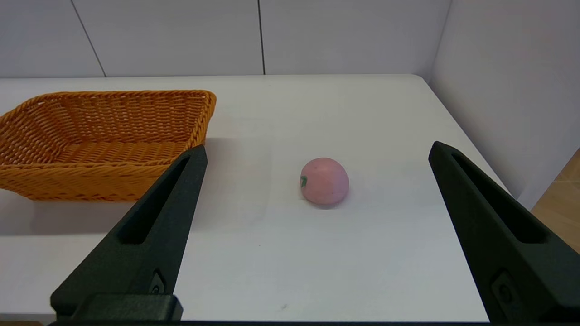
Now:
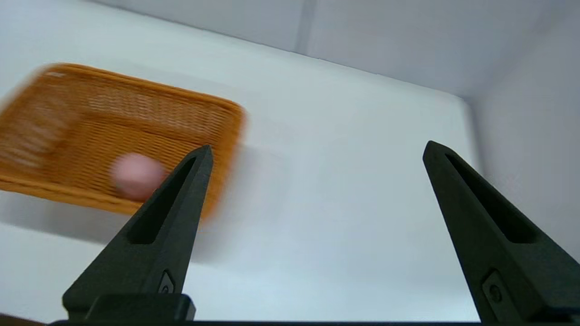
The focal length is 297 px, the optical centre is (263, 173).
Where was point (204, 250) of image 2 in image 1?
hidden
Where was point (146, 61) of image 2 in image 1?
hidden
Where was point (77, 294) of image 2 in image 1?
on the gripper
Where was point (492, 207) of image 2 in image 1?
on the gripper
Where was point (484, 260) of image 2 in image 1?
on the gripper
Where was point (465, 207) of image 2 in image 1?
on the gripper
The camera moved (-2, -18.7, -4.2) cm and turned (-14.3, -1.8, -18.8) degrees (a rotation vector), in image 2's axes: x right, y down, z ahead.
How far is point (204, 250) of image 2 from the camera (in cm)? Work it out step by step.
Same point in image 1: hidden, so can't triangulate
Depth by eye: about 44.4 cm
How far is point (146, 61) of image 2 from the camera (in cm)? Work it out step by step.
Same point in image 1: hidden, so can't triangulate
Depth by eye: about 63.0 cm
